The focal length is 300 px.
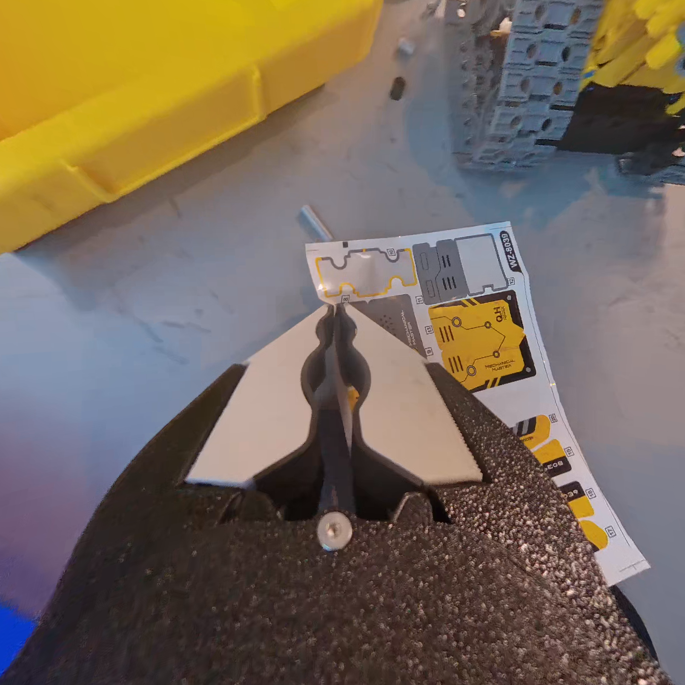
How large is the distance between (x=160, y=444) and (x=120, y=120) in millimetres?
112

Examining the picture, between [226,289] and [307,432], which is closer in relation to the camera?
[307,432]

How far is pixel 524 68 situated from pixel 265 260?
145 millimetres

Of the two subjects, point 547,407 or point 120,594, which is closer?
point 120,594

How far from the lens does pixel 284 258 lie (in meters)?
0.16

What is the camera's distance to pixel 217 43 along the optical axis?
11.2 centimetres

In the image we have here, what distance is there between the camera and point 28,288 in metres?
0.14

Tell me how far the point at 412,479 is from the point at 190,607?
0.04 meters

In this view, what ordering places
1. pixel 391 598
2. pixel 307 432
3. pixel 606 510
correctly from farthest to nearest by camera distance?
pixel 606 510
pixel 307 432
pixel 391 598

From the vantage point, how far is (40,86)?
14.8 centimetres

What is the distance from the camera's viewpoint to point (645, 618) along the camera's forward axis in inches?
6.74

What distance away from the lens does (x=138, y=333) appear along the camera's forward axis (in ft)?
0.48

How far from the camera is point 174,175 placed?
156 mm

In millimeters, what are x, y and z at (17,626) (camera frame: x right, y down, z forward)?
(-136, 119, 130)

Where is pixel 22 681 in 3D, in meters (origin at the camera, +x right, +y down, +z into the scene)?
(-0.042, 0.044, 0.040)

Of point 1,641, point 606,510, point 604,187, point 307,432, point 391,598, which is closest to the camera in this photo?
point 391,598

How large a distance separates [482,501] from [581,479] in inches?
6.37

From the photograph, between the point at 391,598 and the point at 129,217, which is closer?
the point at 391,598

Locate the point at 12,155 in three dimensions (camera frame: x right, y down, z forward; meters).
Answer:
(-0.108, -0.061, 0.099)

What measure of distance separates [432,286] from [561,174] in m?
0.12

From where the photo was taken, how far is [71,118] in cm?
10.3

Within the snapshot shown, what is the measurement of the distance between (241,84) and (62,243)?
0.11 meters

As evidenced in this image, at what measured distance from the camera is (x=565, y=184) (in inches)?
7.46
